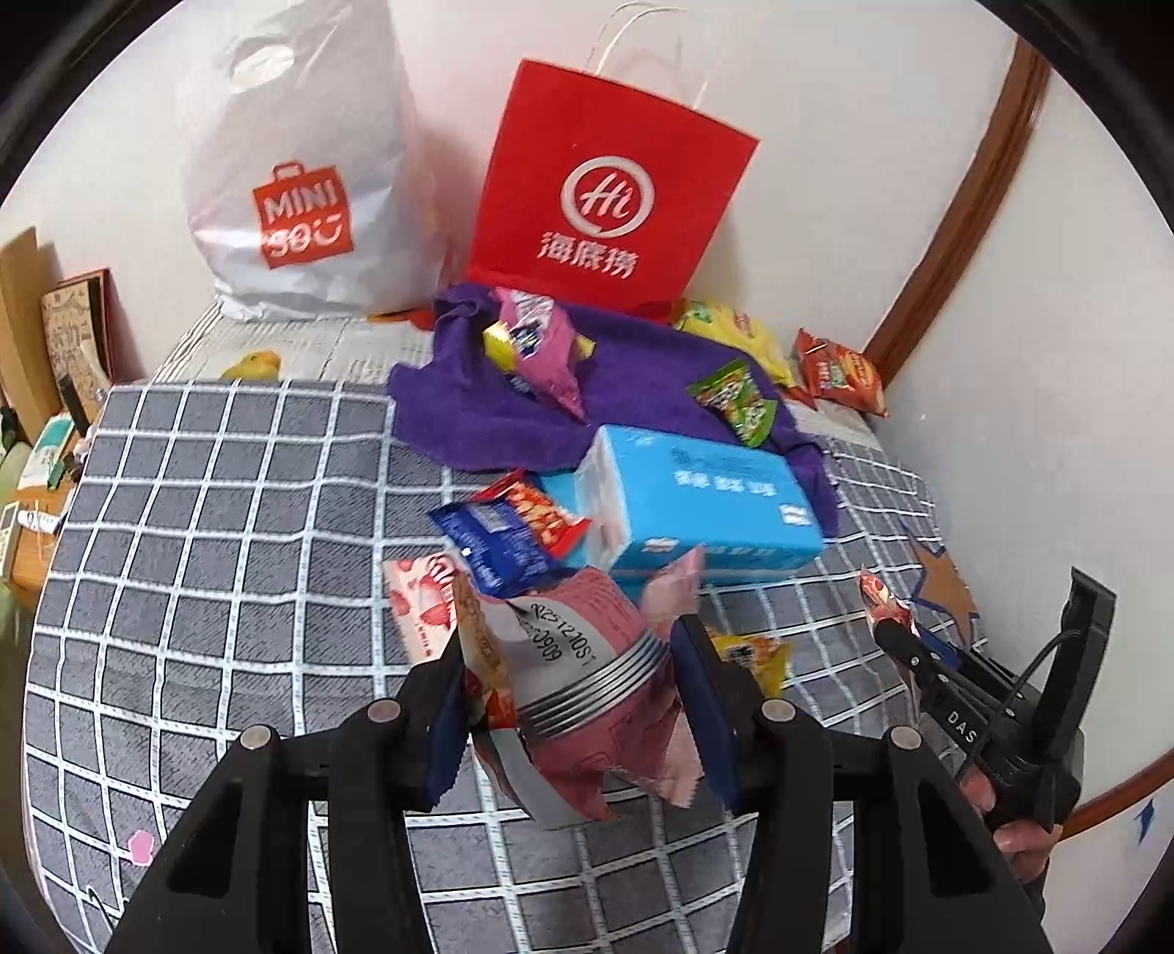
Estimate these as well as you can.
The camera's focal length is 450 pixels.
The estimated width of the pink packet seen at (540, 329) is 47 mm.
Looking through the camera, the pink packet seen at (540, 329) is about 316 mm away.
